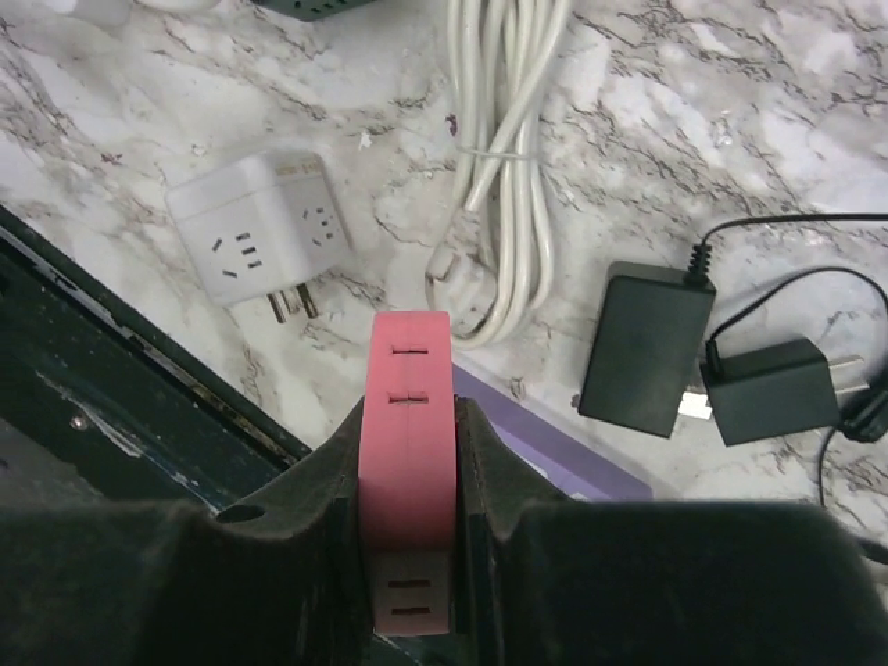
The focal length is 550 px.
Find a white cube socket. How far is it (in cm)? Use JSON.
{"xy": [257, 221], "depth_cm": 23.2}
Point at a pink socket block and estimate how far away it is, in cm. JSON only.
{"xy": [408, 429], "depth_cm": 9.5}
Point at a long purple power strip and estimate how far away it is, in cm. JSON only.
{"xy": [577, 471], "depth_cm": 27.4}
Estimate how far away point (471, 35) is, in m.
0.212
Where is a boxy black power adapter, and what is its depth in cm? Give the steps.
Position in the image: (655, 308)
Edges: (597, 333), (697, 360)
Size in the image = √((697 − 597)² + (360 − 333)²) = 104 px
Physical size ≈ 4.4 cm
Depth = focal length × physical size / size in the image = 550 × 4.4 / 104 = 23.3 cm
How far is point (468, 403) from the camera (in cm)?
13.5
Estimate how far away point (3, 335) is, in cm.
37.1
